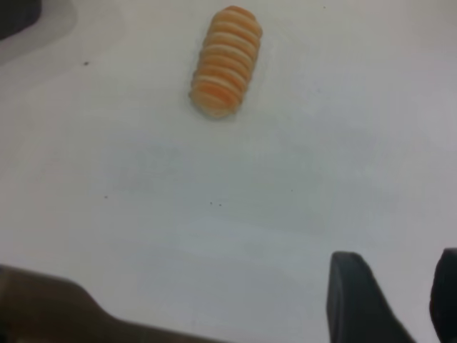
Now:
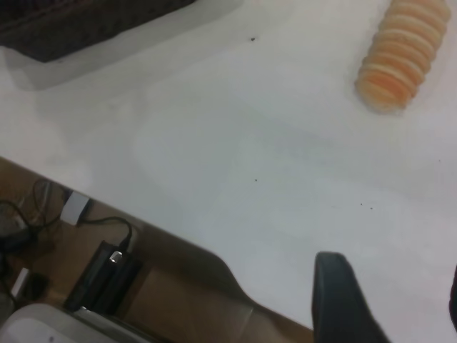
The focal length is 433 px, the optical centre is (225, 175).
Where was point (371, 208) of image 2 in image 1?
[220, 205]
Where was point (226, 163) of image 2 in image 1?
[71, 184]
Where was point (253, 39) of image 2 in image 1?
[86, 64]
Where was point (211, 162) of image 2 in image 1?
[55, 185]
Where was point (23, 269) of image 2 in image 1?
out of view
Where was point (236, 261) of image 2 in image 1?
[94, 281]
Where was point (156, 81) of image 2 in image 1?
out of view
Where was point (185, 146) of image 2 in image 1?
[24, 173]
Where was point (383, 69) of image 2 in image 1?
[210, 79]
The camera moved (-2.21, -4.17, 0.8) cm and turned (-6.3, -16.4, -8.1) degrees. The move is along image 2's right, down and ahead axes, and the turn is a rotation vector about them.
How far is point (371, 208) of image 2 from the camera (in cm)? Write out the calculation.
In image 1: (220, 205)
Lens distortion: small
With the camera's turn undone = (220, 205) rotated by (6.3, 16.4, 8.1) degrees = (346, 165)
Disparity in y = 165 − 208 = -43 px
Pixels from centre = 165 − 175 = -10 px
Depth = (focal length × move down − pixels from centre × move ahead) / disparity = (433 × (-4.17) − (-10) × 0.8) / (-43) = (-1805.61 − (-8)) / (-43) = -1797.61 / (-43) = 41.8 cm
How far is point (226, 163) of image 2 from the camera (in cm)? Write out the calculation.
In image 1: (71, 184)
Lens distortion: small
With the camera's turn undone = (71, 184) rotated by (6.3, 16.4, 8.1) degrees = (204, 125)
Disparity in y = 125 − 163 = -38 px
Pixels from centre = 125 − 175 = -50 px
Depth = (focal length × move down − pixels from centre × move ahead) / disparity = (433 × (-4.17) − (-50) × 0.8) / (-38) = (-1805.61 − (-40)) / (-38) = -1765.61 / (-38) = 46.5 cm
